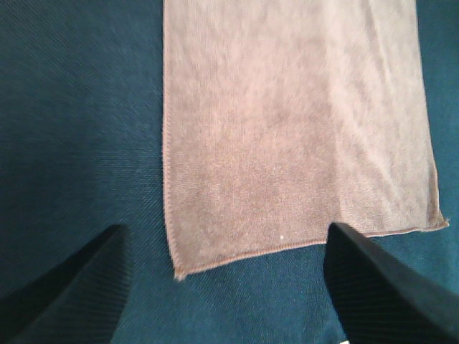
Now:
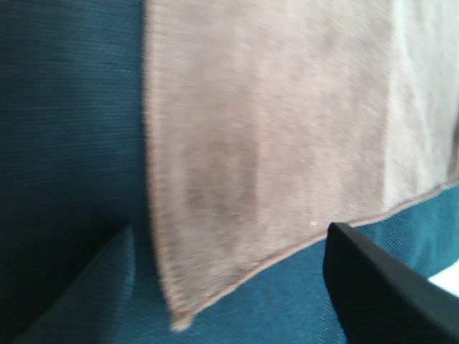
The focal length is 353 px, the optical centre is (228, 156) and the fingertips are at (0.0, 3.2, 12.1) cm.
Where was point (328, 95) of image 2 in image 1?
[284, 150]
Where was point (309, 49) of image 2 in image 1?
[266, 122]
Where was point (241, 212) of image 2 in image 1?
[223, 220]
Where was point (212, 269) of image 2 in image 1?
[202, 250]
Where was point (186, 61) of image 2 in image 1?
[183, 129]
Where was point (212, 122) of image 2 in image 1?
[201, 163]
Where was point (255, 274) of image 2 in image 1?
[234, 261]
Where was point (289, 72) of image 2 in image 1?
[252, 135]
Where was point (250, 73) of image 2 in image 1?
[224, 136]
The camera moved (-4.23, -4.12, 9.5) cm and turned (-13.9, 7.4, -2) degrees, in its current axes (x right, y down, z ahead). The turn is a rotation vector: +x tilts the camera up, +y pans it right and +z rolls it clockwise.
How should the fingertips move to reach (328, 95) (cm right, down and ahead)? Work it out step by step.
Match in image 1: (284, 150)
Lens distortion: small
Corrected for the turn = (284, 150) rotated by (13.9, -7.4, 2) degrees = (241, 64)
Disparity in x = 241 - 328 = -87 px
Pixels from centre = 241 - 228 = 13 px
Depth = (focal length * move right - pixels from centre * move ahead) / disparity = (353 * (-4.23) - 13 * 9.5) / (-87) = (-1493.19 - 123.5) / (-87) = -1616.69 / (-87) = 18.6 cm
Right of the camera = (x - centre x) * depth / focal length = (328 - 228) * 18.6 / 353 = 5.3 cm
Down from the camera = (y - centre y) * depth / focal length = (95 - 156) * 18.6 / 353 = -3.2 cm
Offset = (right, down, depth) - fingertips = (5.3, -3.2, 18.6) - (0.0, 3.2, 12.1) = (5.3, -6.4, 6.5) cm
Between the fingers? no
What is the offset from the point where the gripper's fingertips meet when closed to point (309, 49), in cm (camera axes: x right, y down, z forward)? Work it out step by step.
Match in image 1: (266, 122)
Lens distortion: small
Corrected for the turn = (266, 122) rotated by (13.9, -7.4, 2) degrees = (224, 33)
Disparity in x = 224 - 309 = -85 px
Pixels from centre = 224 - 228 = -4 px
Depth = (focal length * move right - pixels from centre * move ahead) / disparity = (353 * (-4.23) - (-4) * 9.5) / (-85) = (-1493.19 - (-38)) / (-85) = -1455.19 / (-85) = 17.1 cm
Right of the camera = (x - centre x) * depth / focal length = (309 - 228) * 17.1 / 353 = 3.9 cm
Down from the camera = (y - centre y) * depth / focal length = (49 - 156) * 17.1 / 353 = -5.2 cm
Offset = (right, down, depth) - fingertips = (3.9, -5.2, 17.1) - (0.0, 3.2, 12.1) = (3.9, -8.4, 5.0) cm
Between the fingers? no
